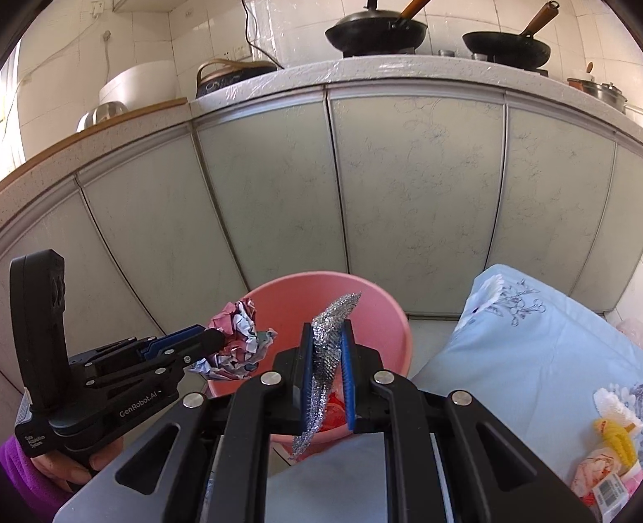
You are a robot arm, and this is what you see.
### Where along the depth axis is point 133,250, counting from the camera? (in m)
0.448 metres

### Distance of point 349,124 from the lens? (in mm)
493 millimetres

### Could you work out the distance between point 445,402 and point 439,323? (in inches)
31.2 inches

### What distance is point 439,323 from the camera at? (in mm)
755 millimetres

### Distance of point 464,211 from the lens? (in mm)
536 millimetres

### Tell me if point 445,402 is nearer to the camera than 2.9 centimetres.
nope

